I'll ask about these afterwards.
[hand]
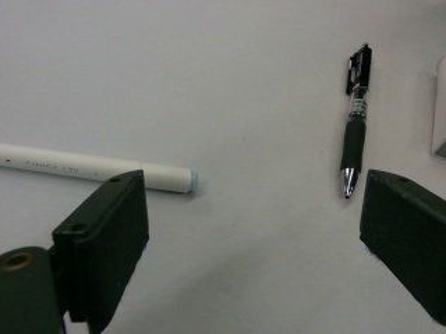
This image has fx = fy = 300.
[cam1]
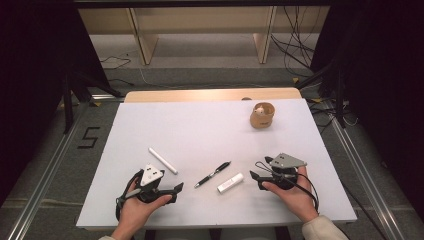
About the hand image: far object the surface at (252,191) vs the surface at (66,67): the surface at (66,67)
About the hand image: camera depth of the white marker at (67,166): 159 millimetres
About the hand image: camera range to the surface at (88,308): 68 millimetres
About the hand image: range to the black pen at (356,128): 179 millimetres
